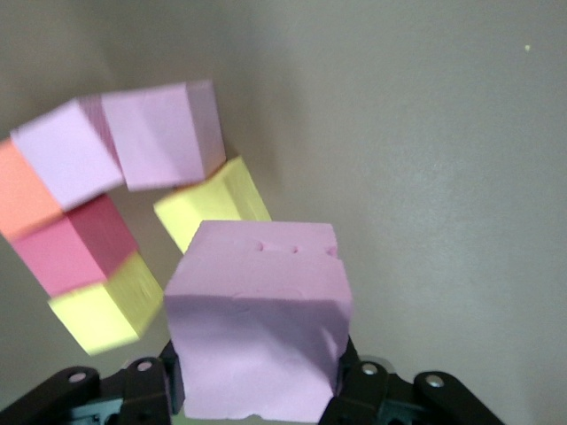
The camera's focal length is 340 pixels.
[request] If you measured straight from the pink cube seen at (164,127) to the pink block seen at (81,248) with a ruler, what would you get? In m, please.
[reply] 0.13
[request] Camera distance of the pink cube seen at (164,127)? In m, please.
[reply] 0.22
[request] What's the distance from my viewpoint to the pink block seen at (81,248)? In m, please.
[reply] 0.27
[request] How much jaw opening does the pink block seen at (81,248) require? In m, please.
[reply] 0.06
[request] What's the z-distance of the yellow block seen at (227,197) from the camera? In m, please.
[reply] 0.24
